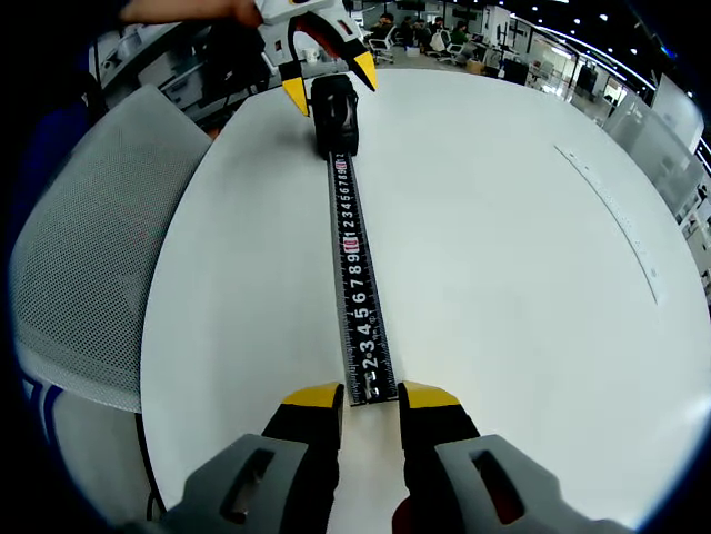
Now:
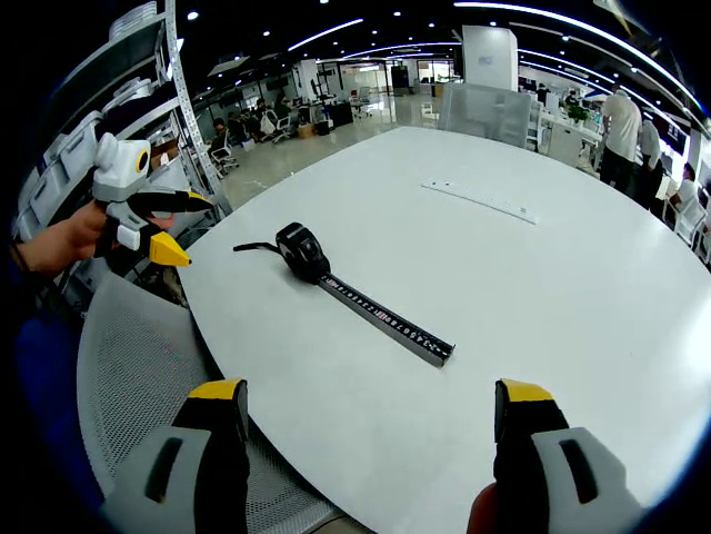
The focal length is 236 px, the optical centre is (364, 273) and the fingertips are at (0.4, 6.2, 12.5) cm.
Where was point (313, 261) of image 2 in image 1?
[338, 126]
